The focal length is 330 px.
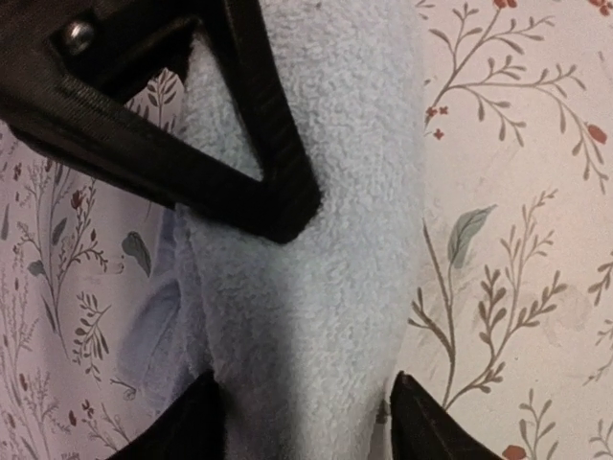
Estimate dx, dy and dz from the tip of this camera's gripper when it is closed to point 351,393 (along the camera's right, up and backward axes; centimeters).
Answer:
(1.4, 0.3, 0.8)

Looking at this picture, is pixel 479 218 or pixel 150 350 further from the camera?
pixel 150 350

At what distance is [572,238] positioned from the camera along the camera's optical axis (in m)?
0.09

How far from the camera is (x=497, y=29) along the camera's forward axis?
0.11 meters

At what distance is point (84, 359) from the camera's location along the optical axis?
0.15 meters

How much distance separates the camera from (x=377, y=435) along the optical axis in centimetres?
10.5

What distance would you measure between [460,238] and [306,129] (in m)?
0.07

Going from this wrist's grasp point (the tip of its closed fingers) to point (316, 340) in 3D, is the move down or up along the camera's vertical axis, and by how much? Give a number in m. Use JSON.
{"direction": "up", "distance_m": 0.021}

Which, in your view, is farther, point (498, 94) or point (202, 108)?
point (498, 94)

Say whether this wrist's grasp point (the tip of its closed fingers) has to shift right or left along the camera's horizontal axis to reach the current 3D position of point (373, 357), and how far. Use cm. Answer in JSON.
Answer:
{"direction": "right", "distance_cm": 2.0}

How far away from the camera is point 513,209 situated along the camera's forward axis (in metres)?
0.10

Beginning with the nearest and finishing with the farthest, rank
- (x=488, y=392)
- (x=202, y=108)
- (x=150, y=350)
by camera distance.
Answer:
(x=202, y=108), (x=488, y=392), (x=150, y=350)

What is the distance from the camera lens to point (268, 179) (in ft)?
0.24

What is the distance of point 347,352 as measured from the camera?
0.278ft

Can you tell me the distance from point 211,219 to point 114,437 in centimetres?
16.2

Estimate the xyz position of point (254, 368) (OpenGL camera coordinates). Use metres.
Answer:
(-0.014, -0.039, -0.083)

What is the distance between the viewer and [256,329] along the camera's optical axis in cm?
8.2

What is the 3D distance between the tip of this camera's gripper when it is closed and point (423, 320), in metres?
0.05

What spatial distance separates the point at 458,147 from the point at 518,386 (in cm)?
9.3

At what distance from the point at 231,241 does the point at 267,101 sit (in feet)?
0.12

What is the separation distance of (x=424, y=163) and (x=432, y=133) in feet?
0.04

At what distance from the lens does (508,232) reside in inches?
3.99

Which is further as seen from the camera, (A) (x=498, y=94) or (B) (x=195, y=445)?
(A) (x=498, y=94)

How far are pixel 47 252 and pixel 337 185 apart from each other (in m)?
0.20

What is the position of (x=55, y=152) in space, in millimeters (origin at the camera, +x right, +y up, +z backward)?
(-64, 19, -66)

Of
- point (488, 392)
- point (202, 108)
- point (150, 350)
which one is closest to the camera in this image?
point (202, 108)

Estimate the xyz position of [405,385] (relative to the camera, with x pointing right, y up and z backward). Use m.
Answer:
(0.032, -0.050, -0.090)
